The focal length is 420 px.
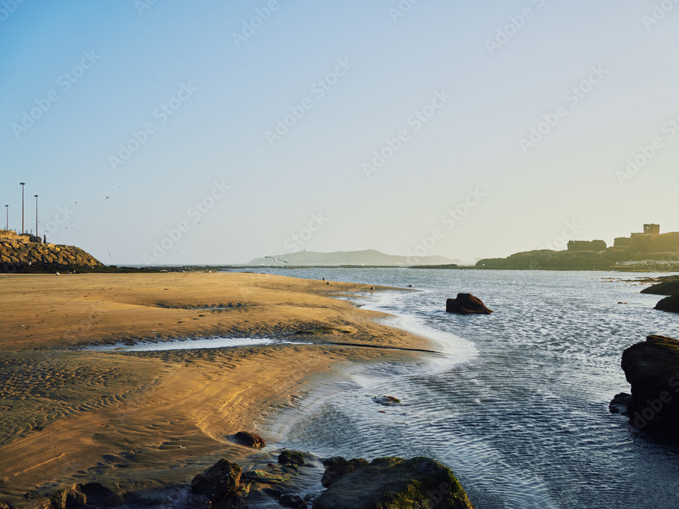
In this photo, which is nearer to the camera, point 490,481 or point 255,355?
point 490,481

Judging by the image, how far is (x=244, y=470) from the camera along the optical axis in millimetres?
5976

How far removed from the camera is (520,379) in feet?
39.8

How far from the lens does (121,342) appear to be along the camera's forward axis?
1433cm

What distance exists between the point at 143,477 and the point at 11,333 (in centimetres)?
1135

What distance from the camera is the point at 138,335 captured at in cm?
1524

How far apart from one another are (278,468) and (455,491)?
8.48ft

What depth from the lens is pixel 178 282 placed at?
128 ft

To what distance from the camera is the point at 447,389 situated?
36.3 feet

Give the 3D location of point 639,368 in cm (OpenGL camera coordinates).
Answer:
(652, -249, -892)

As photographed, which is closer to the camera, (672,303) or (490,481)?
(490,481)

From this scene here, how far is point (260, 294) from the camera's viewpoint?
3304 centimetres

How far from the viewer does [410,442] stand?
7544 millimetres

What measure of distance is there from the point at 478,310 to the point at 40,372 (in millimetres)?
25606

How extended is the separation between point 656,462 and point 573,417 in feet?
6.97

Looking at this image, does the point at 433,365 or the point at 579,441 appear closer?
the point at 579,441

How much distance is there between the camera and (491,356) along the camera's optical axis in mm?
15398

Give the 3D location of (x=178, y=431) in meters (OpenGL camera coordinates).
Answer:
(-2.74, -3.03, -7.28)

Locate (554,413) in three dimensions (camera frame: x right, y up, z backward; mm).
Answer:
(4812, -3566, -9267)

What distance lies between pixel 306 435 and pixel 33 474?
4119 mm

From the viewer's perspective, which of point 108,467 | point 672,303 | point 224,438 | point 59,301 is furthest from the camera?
point 672,303

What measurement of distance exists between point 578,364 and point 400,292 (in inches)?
1446

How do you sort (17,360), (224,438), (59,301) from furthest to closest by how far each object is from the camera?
(59,301)
(17,360)
(224,438)
